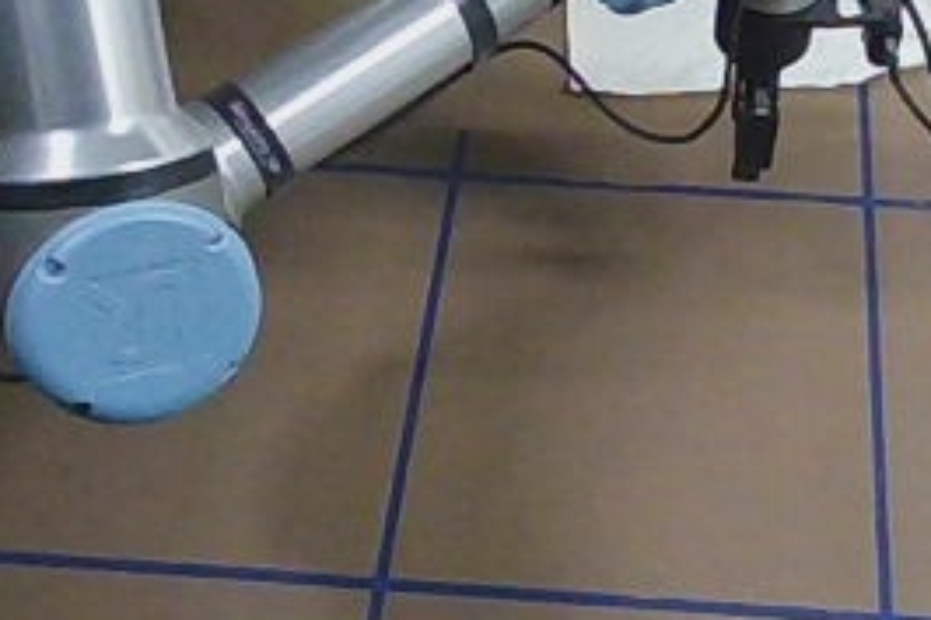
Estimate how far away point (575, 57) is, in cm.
133.4
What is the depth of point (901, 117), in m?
1.291
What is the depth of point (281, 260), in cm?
119.4
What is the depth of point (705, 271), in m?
1.189
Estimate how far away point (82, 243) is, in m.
0.597
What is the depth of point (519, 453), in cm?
108.5
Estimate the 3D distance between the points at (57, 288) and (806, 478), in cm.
65.6
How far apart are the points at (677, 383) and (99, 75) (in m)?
0.623
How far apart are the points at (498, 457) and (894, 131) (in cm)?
51.2
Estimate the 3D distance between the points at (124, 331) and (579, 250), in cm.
61.5
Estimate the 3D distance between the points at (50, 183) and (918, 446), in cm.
73.6
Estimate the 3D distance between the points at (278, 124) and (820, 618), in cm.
55.9
